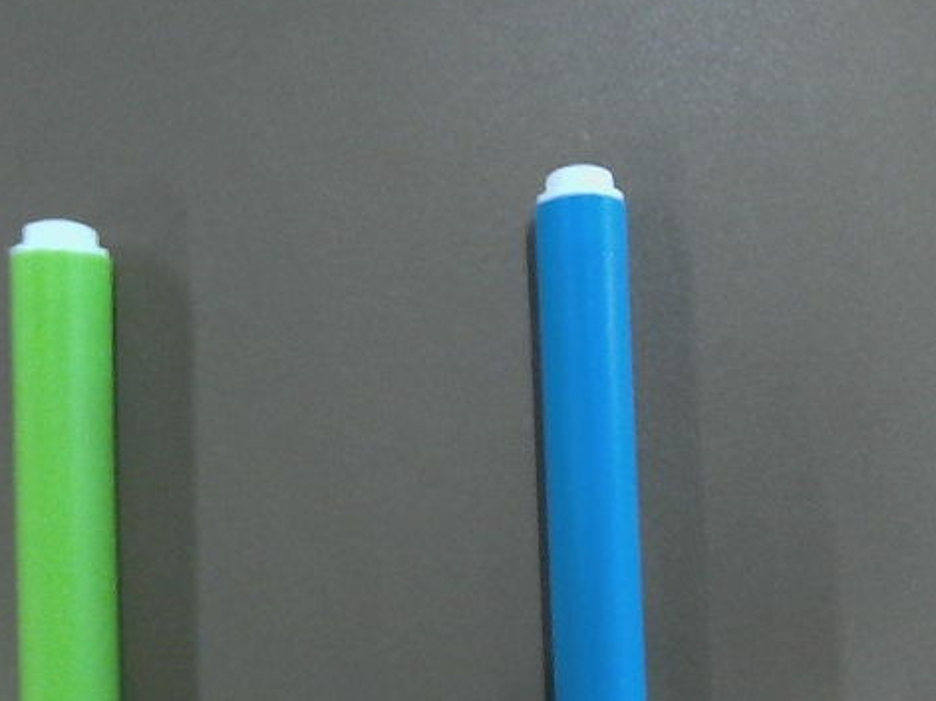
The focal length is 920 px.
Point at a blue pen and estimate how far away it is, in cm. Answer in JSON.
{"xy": [583, 241], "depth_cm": 15.5}
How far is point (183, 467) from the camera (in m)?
0.16
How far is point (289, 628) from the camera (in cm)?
16.3
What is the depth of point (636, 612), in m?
0.15
